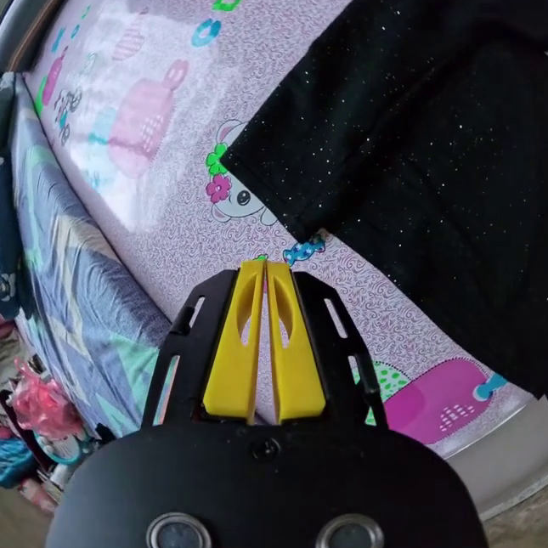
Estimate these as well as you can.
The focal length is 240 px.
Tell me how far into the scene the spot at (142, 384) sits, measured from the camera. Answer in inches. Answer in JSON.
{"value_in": 14.4}
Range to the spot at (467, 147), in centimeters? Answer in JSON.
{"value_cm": 15.8}
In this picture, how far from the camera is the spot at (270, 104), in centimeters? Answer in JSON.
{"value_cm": 20.5}
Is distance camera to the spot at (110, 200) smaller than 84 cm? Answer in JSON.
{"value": true}
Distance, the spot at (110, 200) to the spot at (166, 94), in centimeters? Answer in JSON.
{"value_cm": 20.6}
